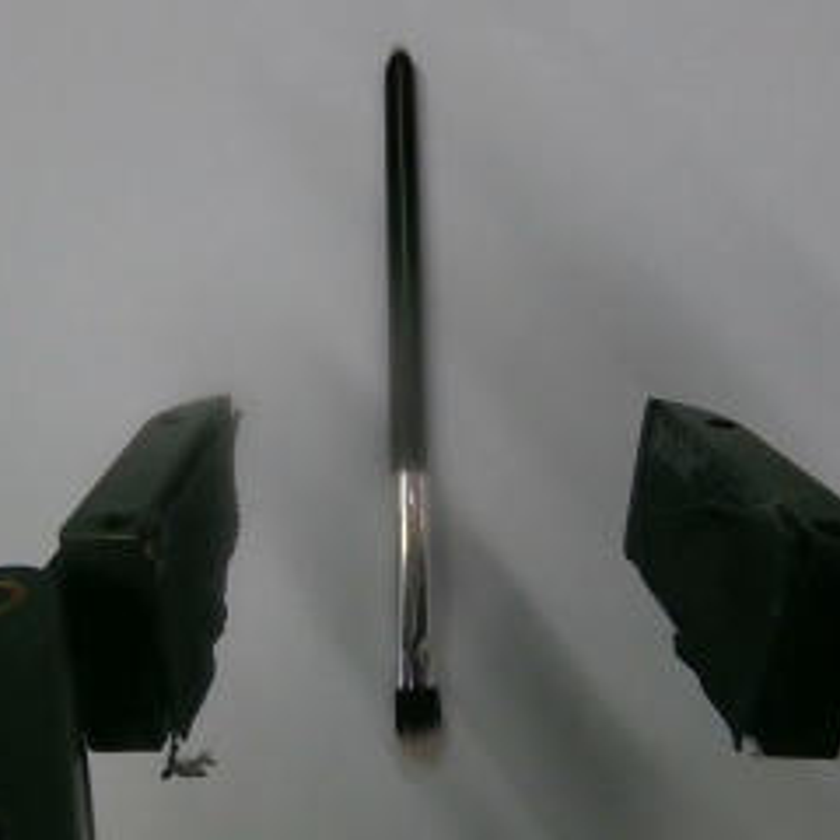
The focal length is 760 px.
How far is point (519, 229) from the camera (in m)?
0.169
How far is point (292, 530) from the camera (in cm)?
15.6
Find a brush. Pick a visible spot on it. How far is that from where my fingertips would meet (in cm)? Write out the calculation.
Where the fingertips would meet: pixel (419, 463), depth: about 11.2 cm
Brush: pixel (407, 348), depth: about 16.2 cm
Forward = object depth - fingertip depth = 16.2 - 11.2 = 5.0 cm
Right of the fingertips: about 0.1 cm
Down from the fingertips: about -2.2 cm
Distance = sqrt(forward^2 + right^2 + down^2) = sqrt(5.0^2 + 0.1^2 + (-2.2)^2) = 5.5 cm
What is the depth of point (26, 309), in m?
0.174
